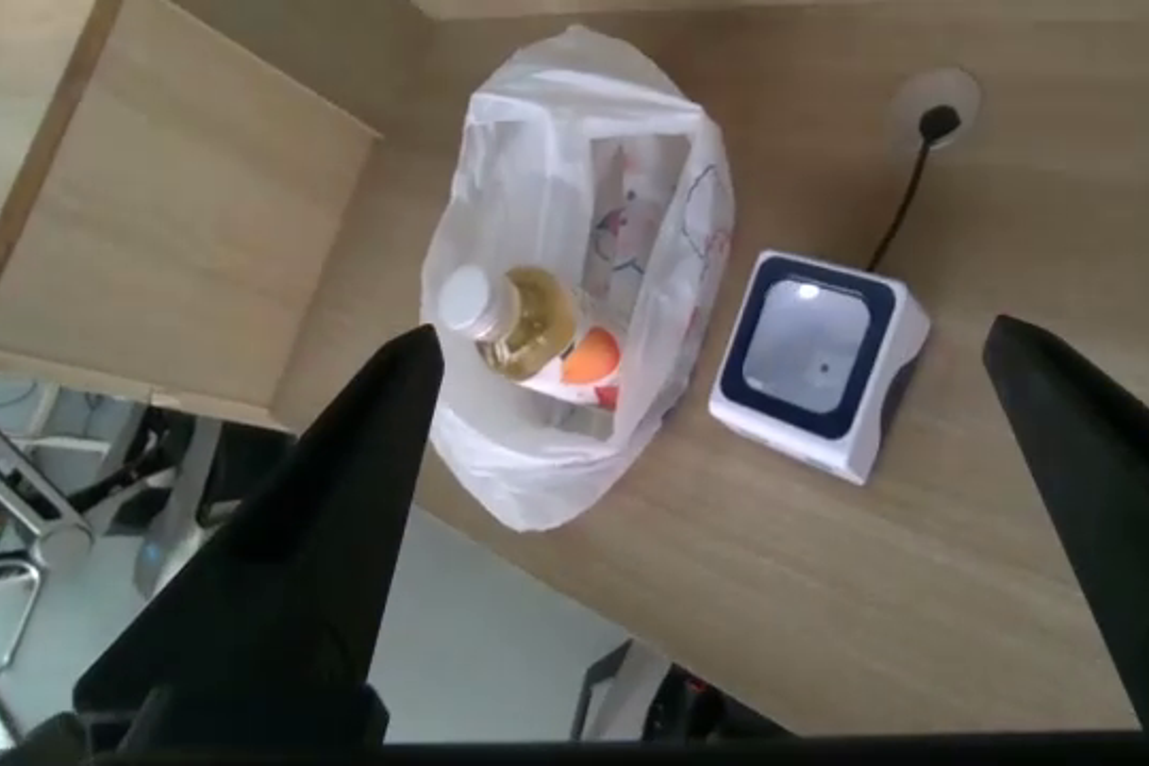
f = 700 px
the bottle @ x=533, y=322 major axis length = 11.8 centimetres
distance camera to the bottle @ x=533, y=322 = 39.4 centimetres
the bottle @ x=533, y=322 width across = 6.2 centimetres
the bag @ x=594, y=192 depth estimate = 55.2 centimetres
